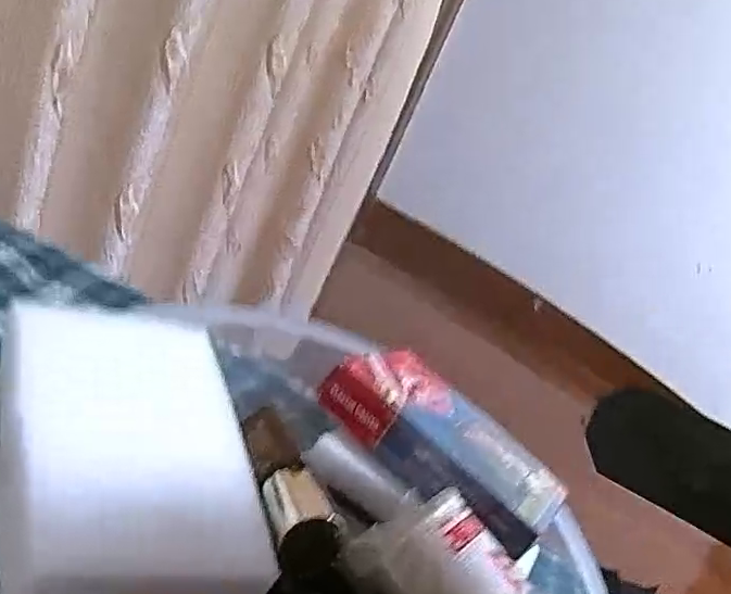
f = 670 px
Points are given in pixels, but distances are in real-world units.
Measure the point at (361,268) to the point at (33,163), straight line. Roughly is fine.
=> 191 cm
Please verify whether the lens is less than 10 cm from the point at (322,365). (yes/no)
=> no
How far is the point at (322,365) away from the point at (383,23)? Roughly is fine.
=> 101 cm
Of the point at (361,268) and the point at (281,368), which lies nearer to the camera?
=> the point at (281,368)
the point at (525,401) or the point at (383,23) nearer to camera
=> the point at (383,23)
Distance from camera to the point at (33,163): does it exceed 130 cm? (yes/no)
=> no
